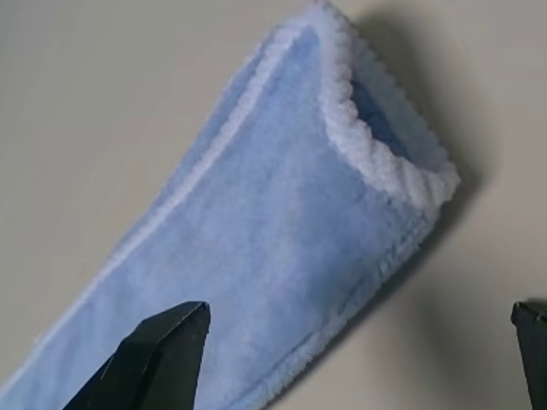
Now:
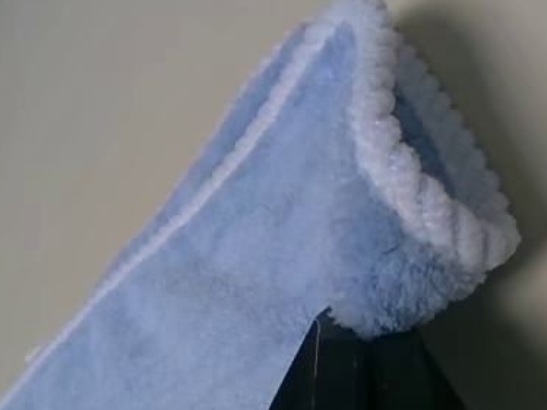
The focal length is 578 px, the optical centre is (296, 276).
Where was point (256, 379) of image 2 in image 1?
[264, 351]
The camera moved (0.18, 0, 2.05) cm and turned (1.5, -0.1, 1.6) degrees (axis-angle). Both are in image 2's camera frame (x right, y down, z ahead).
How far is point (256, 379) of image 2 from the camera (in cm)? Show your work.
In image 1: (264, 351)
Lens distortion: small
Corrected for the turn = (264, 351) rotated by (-1.5, 0.1, -1.6) degrees = (267, 367)
Parallax in y = 367 - 379 = -12 px
Pixels from centre = 367 - 276 = 91 px
Depth = (focal length · move down - pixels from centre · move ahead) / parallax = (578 · 0 - 91 · 2.05) / (-12) = (0 - 186.55) / (-12) = -186.55 / (-12) = 15.5 cm
